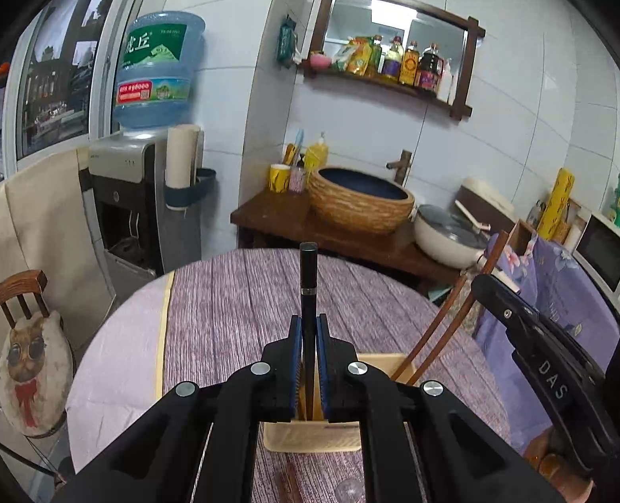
- What's the distance to point column 267, row 233 from the camera position? Round it.
- About 30 inches
- What's the camera's distance to point column 365, row 314? Round it.
- About 19 inches
- Could you estimate how far point column 236, row 318 is from the camera? Round it.
- About 16 inches
- Ranking point column 374, row 96 and point column 182, row 91 by distance from the camera, which comes out farther?
- Point column 374, row 96
- For this photo, is point column 433, row 227 or point column 324, row 127 closer to the camera?
- Point column 433, row 227
